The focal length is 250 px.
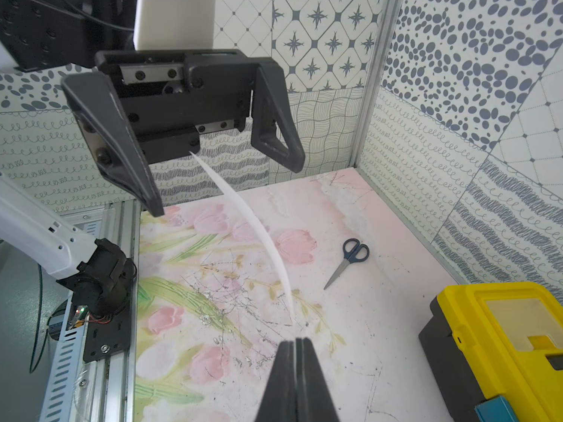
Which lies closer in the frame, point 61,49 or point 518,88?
point 61,49

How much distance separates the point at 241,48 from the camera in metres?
0.604

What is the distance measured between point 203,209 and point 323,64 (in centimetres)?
51.2

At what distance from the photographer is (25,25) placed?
19.9 centimetres

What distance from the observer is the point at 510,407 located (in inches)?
11.70

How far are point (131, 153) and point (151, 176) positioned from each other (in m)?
0.014

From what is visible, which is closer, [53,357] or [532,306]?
[532,306]

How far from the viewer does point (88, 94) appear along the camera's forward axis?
0.437 ft

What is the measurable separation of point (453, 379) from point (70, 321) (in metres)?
0.693

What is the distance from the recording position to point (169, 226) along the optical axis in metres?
0.691

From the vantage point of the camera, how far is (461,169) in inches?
22.56

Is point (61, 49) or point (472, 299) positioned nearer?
point (61, 49)

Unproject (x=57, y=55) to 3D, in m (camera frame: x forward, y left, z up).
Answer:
(0.211, 0.181, 0.118)

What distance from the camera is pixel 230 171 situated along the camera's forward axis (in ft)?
2.673

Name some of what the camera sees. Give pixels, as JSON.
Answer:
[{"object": "curved paper", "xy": [259, 228]}]

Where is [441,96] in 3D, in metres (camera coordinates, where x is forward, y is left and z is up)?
(0.585, -0.385, 0.257)

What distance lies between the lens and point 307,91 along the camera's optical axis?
735 millimetres

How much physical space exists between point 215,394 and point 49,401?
26.1cm
